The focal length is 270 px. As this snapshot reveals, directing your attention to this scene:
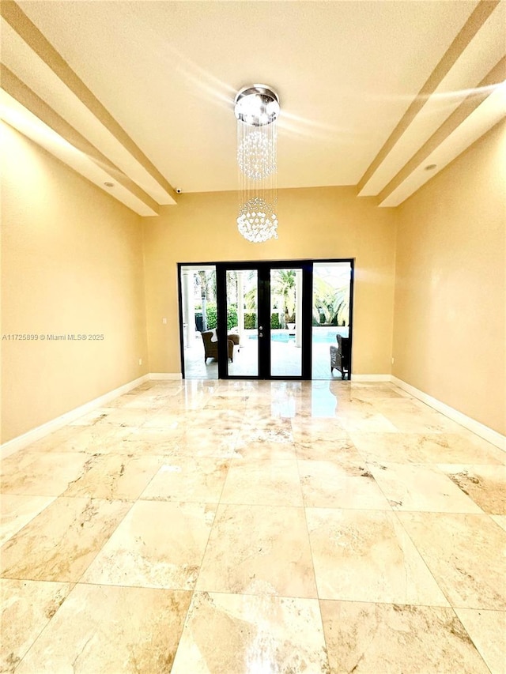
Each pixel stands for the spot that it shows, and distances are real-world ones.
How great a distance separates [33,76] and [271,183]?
3.31 m

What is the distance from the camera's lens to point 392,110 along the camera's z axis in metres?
2.97

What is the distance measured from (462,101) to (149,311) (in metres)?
5.36

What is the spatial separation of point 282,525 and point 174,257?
192 inches

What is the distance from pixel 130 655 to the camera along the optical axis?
110 centimetres

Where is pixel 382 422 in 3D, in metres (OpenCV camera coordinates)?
(1.60, 1.05, 3.35)

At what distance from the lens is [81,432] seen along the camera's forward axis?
3.18 m

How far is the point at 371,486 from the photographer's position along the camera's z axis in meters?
2.13

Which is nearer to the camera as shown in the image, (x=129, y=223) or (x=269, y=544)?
(x=269, y=544)

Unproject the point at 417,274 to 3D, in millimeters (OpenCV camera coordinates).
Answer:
(2596, -988, 4289)

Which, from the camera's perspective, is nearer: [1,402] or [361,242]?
[1,402]

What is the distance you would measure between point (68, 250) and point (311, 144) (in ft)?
11.5

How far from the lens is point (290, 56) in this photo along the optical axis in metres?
2.35

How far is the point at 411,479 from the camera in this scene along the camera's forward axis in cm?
222

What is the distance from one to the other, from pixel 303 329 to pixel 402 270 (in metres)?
2.02

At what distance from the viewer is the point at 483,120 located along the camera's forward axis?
2.62 metres

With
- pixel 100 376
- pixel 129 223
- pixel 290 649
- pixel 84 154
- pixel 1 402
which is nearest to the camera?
pixel 290 649

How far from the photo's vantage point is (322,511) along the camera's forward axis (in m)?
1.86

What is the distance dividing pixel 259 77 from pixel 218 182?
7.60 feet

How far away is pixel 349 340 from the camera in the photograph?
5.35m

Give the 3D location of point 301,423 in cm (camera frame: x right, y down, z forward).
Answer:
(60, 106, 334)

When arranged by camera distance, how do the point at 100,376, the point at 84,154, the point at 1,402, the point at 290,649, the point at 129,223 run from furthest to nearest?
1. the point at 129,223
2. the point at 100,376
3. the point at 84,154
4. the point at 1,402
5. the point at 290,649

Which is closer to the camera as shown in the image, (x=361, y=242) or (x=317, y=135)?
(x=317, y=135)
